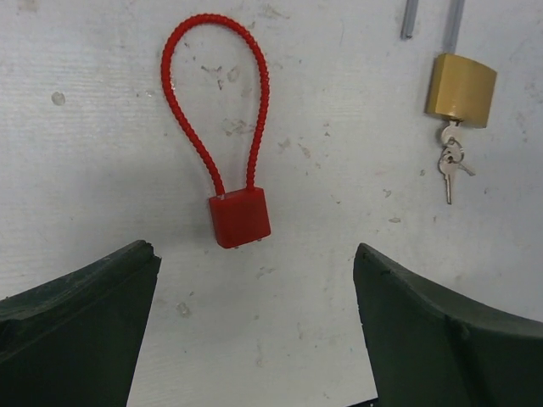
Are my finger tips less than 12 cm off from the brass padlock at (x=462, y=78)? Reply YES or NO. NO.
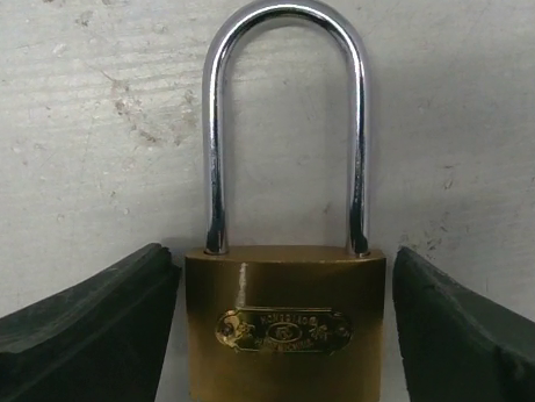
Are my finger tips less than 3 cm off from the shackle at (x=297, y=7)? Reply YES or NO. NO.
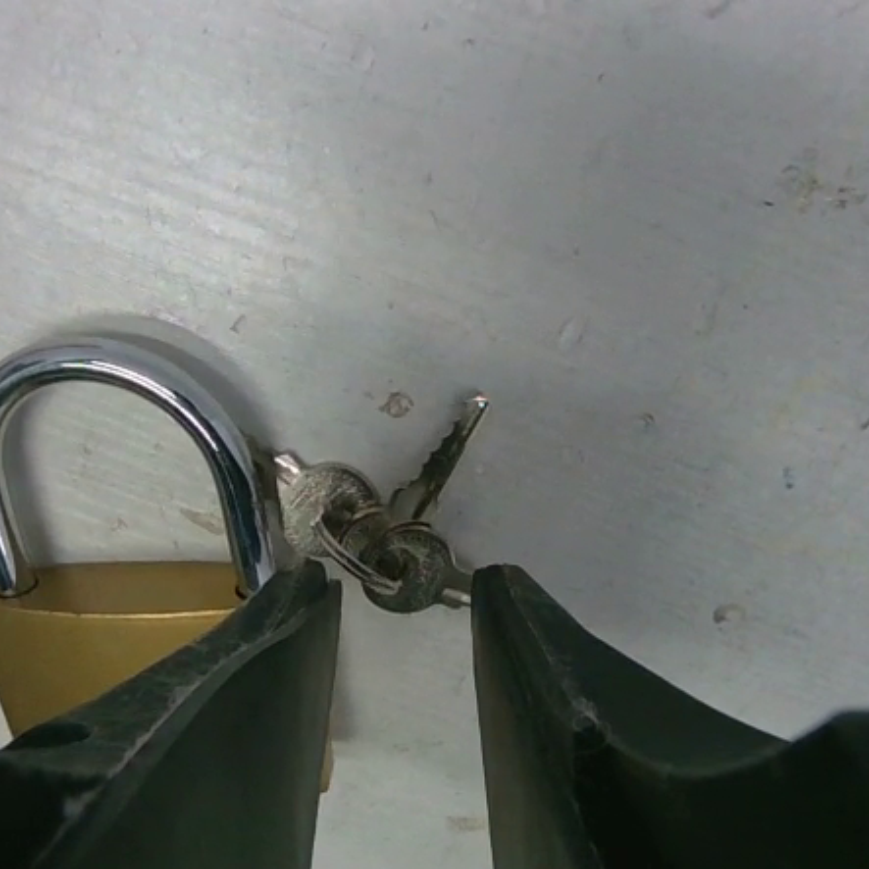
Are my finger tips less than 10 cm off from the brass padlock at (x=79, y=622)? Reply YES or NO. YES.
